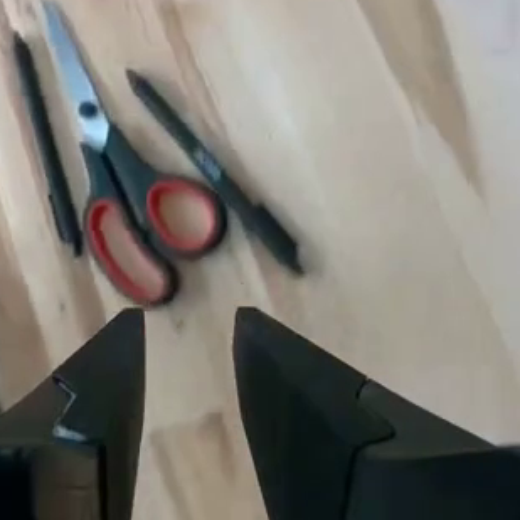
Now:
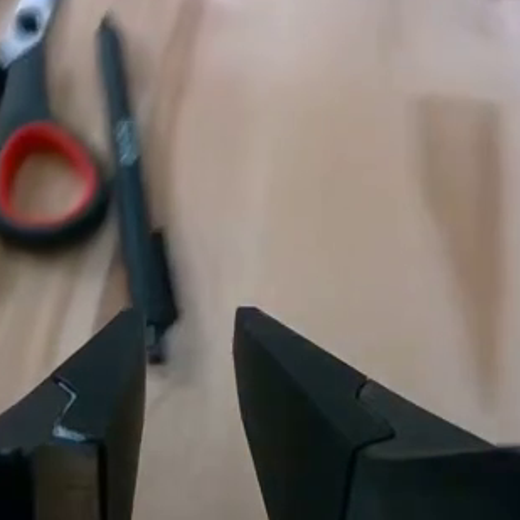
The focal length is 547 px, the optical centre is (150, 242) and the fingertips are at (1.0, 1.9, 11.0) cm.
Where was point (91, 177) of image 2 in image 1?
[206, 198]
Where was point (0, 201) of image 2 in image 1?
[168, 239]
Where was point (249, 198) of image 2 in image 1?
[296, 149]
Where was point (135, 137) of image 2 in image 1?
[211, 155]
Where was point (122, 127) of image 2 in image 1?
[199, 153]
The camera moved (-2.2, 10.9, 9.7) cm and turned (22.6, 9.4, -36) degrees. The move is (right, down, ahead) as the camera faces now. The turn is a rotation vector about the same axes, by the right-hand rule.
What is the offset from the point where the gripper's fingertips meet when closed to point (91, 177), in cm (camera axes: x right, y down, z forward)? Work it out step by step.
Match in image 1: (206, 198)
Lens distortion: small
Corrected for the turn = (206, 198) rotated by (-22.6, -9.4, 36) degrees = (68, 421)
Disparity in y = 421 - 177 = 244 px
Pixels from centre = 421 - 242 = 179 px
Depth = (focal length * move down - pixels from centre * move ahead) / disparity = (547 * 10.9 - 179 * 9.7) / 244 = (5962.3 - 1736.3) / 244 = 4226 / 244 = 17.3 cm
Right of the camera = (x - centre x) * depth / focal length = (91 - 150) * 17.3 / 547 = -1.9 cm
Down from the camera = (y - centre y) * depth / focal length = (177 - 242) * 17.3 / 547 = -2.1 cm
Offset = (right, down, depth) - fingertips = (-1.9, -2.1, 17.3) - (1.0, 1.9, 11.0) = (-2.9, -4.0, 6.3) cm
Is that point where the fingertips would close? no
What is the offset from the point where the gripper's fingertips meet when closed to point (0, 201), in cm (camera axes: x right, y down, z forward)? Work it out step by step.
Match in image 1: (168, 239)
Lens distortion: small
Corrected for the turn = (168, 239) rotated by (-22.6, -9.4, 36) degrees = (8, 436)
Disparity in y = 436 - 201 = 235 px
Pixels from centre = 436 - 242 = 194 px
Depth = (focal length * move down - pixels from centre * move ahead) / disparity = (547 * 10.9 - 194 * 9.7) / 235 = (5962.3 - 1881.8) / 235 = 4080.5 / 235 = 17.4 cm
Right of the camera = (x - centre x) * depth / focal length = (0 - 150) * 17.4 / 547 = -4.8 cm
Down from the camera = (y - centre y) * depth / focal length = (201 - 242) * 17.4 / 547 = -1.3 cm
Offset = (right, down, depth) - fingertips = (-4.8, -1.3, 17.4) - (1.0, 1.9, 11.0) = (-5.8, -3.2, 6.4) cm
Is that point where the fingertips would close? no
